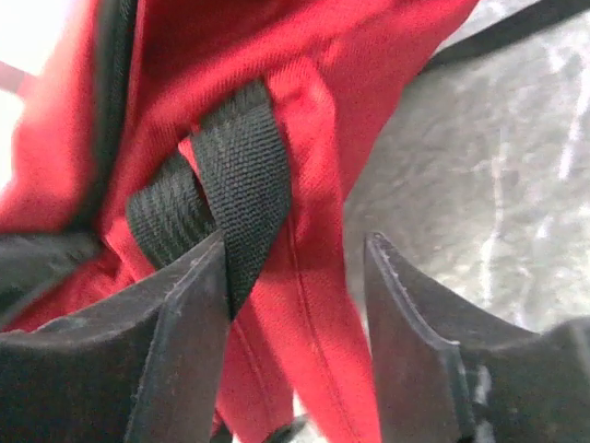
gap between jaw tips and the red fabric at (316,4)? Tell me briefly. Approximately 72mm.
